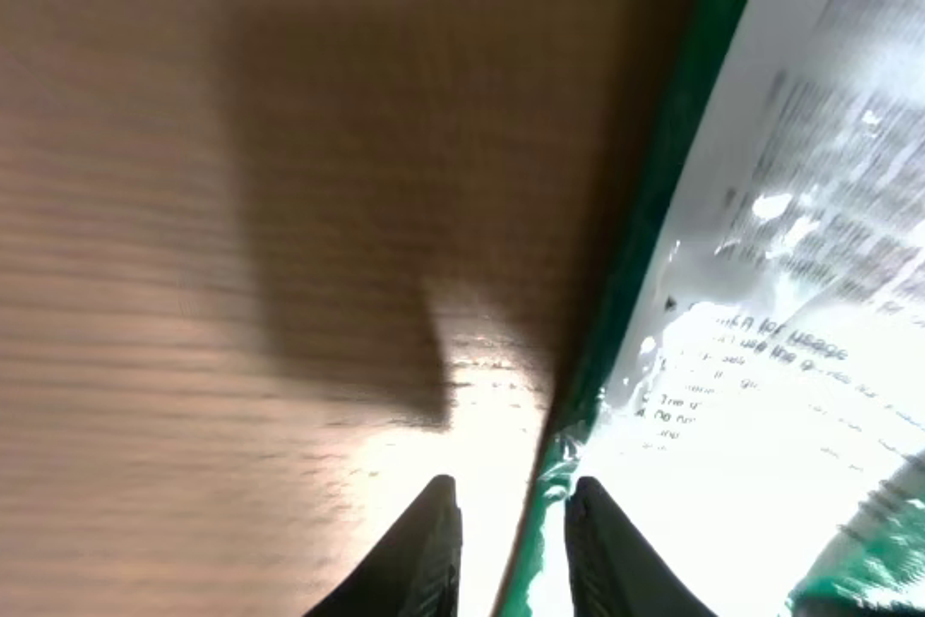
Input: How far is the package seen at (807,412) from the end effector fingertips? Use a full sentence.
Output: From the fingertips, the distance to the package seen at (807,412) comes to 2.6 in.
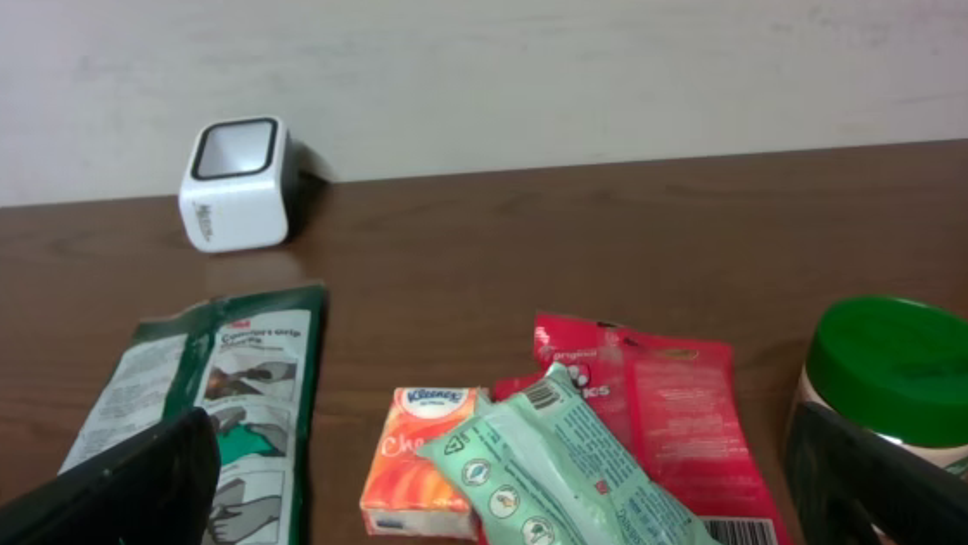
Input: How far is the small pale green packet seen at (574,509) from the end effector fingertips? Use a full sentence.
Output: From the fingertips, the distance to the small pale green packet seen at (574,509) comes to 5.2 in.
